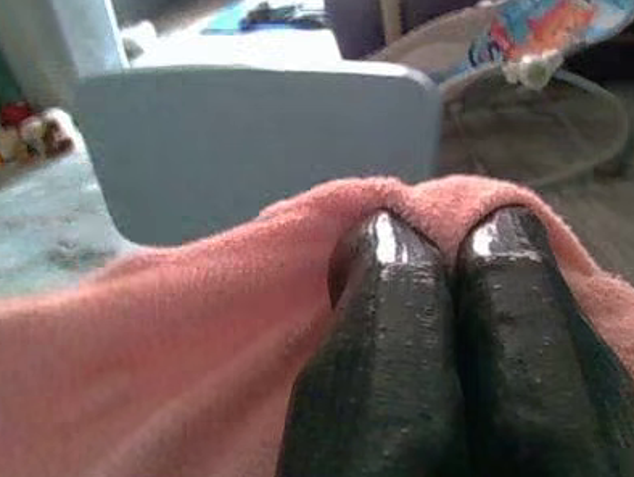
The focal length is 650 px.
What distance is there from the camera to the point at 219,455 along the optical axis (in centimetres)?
9.5

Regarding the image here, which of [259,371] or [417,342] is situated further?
[259,371]

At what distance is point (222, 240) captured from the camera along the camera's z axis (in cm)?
11.6

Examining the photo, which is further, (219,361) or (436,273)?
(219,361)

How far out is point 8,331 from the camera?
11.5 cm

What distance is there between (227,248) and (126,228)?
60.3cm

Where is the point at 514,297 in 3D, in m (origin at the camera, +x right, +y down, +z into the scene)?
(0.021, 0.006, 0.067)

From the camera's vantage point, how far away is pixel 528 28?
1.472 meters

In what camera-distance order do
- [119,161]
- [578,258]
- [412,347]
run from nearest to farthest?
[412,347]
[578,258]
[119,161]

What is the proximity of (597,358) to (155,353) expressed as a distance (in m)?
0.072

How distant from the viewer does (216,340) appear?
0.354 feet

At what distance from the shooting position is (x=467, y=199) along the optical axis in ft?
0.301

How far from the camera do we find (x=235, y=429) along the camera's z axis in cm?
9.8

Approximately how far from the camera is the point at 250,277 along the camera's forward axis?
10.9 centimetres

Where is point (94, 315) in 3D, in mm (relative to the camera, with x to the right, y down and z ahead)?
(-36, 12, 114)

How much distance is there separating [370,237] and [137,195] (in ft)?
2.000

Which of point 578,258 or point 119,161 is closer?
point 578,258

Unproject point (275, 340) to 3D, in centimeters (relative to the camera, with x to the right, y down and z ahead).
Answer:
(-0.6, 1.6, 10.4)

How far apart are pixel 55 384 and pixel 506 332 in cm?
7.7

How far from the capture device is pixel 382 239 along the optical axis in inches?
3.33

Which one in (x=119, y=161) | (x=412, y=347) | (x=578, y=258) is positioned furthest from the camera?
(x=119, y=161)

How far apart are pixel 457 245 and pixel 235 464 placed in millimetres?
43

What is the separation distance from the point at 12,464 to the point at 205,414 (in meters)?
0.031
